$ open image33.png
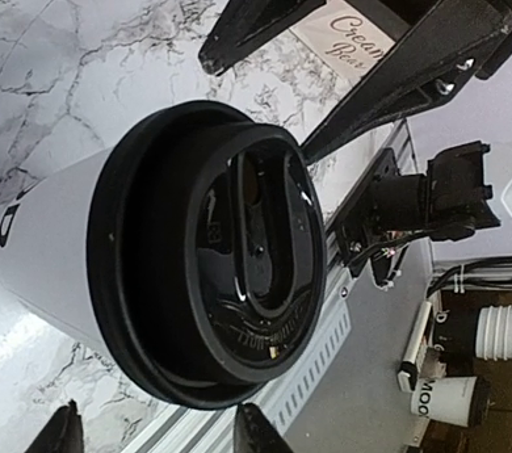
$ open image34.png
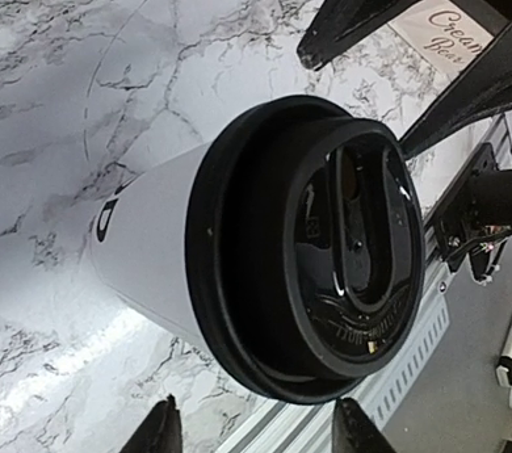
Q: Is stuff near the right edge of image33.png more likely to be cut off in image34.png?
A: yes
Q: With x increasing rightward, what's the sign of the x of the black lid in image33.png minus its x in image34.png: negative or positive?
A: negative
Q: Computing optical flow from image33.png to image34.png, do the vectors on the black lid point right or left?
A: right
